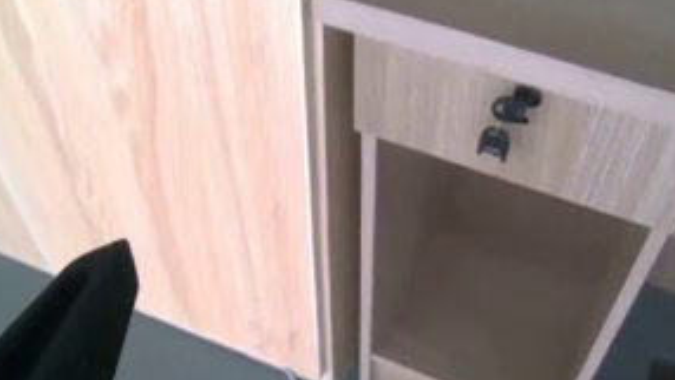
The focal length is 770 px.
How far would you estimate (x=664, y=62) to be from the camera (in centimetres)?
55.0

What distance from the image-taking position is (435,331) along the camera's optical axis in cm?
105.5

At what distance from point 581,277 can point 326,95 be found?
60.8 centimetres

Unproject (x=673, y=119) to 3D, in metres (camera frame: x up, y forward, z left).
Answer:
(0.047, 0.537, -0.232)

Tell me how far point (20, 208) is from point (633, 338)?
0.925 metres

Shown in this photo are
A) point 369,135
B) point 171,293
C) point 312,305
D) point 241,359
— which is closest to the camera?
point 369,135

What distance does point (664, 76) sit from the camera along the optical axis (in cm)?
54.0

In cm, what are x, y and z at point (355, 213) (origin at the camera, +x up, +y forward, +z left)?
(-2.9, 85.3, -2.1)

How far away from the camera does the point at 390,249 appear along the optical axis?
2.976 feet

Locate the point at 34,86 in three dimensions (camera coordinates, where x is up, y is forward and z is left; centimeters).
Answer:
(10.6, 84.6, 31.7)

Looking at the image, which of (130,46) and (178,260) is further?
(178,260)

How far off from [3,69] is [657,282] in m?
0.996

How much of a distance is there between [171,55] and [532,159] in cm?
33.1

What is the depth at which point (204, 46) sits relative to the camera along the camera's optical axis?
0.694 m

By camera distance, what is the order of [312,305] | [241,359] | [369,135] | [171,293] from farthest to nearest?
[241,359] > [171,293] > [312,305] > [369,135]

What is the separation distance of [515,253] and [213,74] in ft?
1.992

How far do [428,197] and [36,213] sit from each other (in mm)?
520

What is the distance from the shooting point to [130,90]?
30.64 inches

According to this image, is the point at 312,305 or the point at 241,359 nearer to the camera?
the point at 312,305

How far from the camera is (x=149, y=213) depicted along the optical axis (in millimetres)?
922

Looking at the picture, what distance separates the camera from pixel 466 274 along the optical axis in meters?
1.121

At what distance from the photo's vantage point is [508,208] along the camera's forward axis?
1203 millimetres

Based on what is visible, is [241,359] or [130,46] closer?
[130,46]
